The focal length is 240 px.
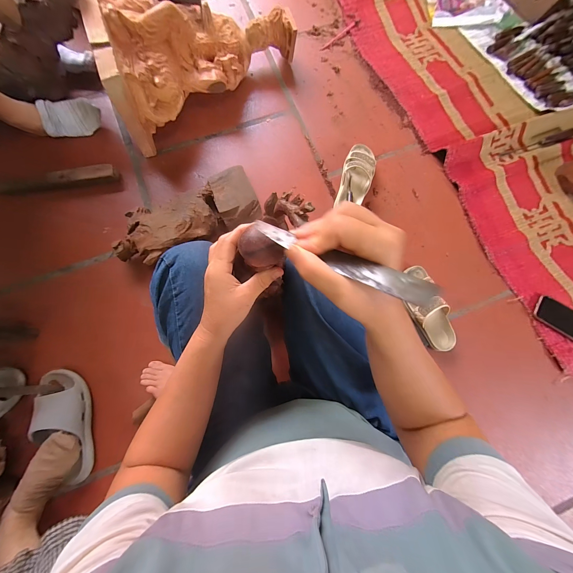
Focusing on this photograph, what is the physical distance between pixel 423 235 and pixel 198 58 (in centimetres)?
79.0

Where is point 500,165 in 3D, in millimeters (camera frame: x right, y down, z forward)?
(651, -370, 740)

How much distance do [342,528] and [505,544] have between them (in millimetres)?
107

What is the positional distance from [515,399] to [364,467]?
2.178ft

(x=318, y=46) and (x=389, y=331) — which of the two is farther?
(x=318, y=46)

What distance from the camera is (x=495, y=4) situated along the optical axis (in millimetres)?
813

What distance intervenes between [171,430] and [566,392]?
0.93 metres

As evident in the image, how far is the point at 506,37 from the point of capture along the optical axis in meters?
0.80

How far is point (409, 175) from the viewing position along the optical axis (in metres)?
0.73

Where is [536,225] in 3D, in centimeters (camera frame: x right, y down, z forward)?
(72.8, -17.6, 70.8)

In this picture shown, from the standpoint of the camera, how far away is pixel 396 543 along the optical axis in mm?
175

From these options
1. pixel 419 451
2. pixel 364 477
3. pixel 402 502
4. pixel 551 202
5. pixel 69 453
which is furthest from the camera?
pixel 551 202

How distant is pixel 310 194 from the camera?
72.3 cm

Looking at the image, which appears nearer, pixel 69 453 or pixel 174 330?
pixel 174 330

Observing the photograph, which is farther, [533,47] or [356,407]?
[533,47]

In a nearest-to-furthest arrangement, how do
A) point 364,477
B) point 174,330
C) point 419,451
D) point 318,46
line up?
point 364,477 → point 419,451 → point 174,330 → point 318,46

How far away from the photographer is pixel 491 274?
0.68m

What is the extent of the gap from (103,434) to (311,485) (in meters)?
0.61

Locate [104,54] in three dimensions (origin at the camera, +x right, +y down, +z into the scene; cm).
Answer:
(-37.9, -48.3, 50.5)

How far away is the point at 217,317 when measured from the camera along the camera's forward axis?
0.28m

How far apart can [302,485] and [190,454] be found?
0.549 feet

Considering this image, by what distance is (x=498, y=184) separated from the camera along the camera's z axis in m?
0.73

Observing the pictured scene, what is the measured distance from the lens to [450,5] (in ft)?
2.71
